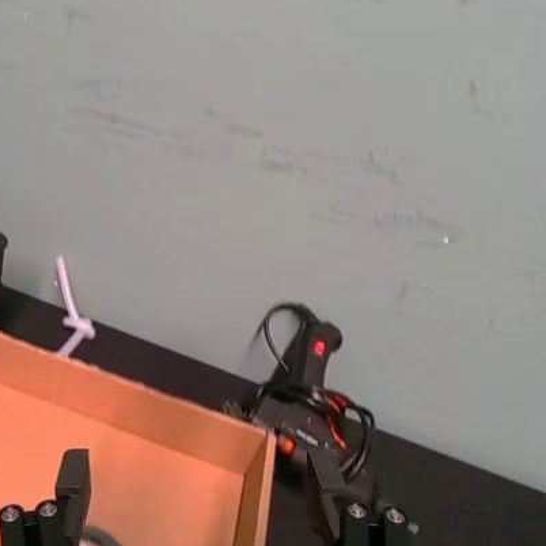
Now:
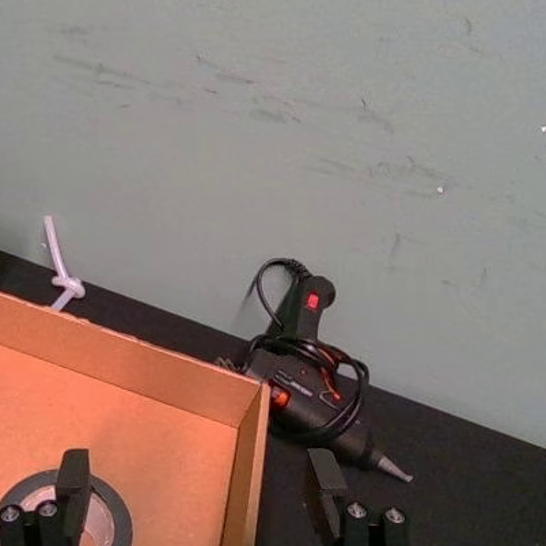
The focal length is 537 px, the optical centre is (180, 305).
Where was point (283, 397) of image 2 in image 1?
[288, 445]
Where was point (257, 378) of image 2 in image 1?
[263, 426]
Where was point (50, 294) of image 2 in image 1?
[61, 335]
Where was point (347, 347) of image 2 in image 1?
[352, 394]
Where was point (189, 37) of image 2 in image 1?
[200, 91]
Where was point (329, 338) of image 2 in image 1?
[335, 385]
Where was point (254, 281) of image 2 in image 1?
[262, 324]
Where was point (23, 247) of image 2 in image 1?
[36, 285]
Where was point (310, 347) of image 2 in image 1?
[316, 395]
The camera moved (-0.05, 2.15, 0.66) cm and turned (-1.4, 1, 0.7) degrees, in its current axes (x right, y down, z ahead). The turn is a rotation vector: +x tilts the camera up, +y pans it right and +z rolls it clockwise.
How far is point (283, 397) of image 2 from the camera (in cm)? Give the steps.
In image 1: (288, 445)
Lens distortion: small
Corrected for the turn = (288, 445) rotated by (1.4, -1, -0.7) degrees = (279, 429)
Disparity in y = 429 − 397 = 32 px
Pixels from centre = 429 − 305 = 124 px
Depth = (focal length × move down − pixels from centre × move ahead) / disparity = (537 × 2.15 − 124 × 0.66) / 32 = (1154.55 − 81.84) / 32 = 1072.71 / 32 = 33.5 cm
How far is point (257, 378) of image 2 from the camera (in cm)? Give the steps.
In image 1: (263, 426)
Lens distortion: small
Corrected for the turn = (263, 426) rotated by (1.4, -1, -0.7) degrees = (254, 411)
Disparity in y = 411 − 378 = 33 px
Pixels from centre = 411 − 305 = 106 px
Depth = (focal length × move down − pixels from centre × move ahead) / disparity = (537 × 2.15 − 106 × 0.66) / 33 = (1154.55 − 69.96) / 33 = 1084.59 / 33 = 32.9 cm
